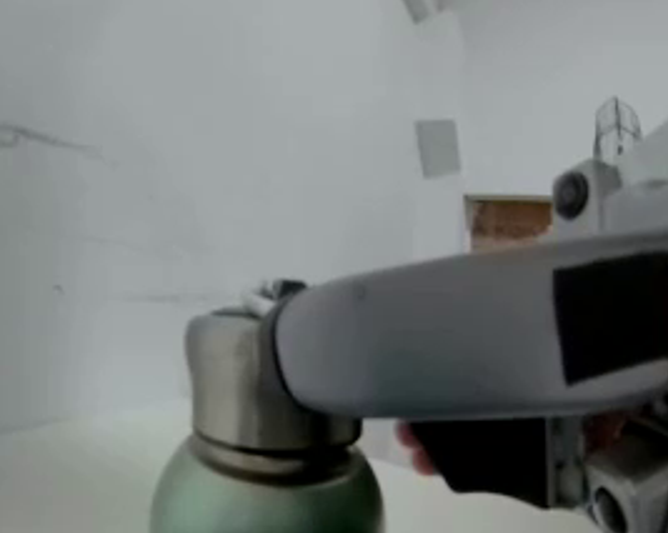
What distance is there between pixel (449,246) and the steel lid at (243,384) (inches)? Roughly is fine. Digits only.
57

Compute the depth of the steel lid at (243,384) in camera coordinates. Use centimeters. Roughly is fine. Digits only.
9

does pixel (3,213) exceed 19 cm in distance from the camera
Yes.

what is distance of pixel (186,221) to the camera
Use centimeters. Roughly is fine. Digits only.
47

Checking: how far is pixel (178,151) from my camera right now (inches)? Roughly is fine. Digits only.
18

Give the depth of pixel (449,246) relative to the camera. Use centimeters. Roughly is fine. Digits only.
145

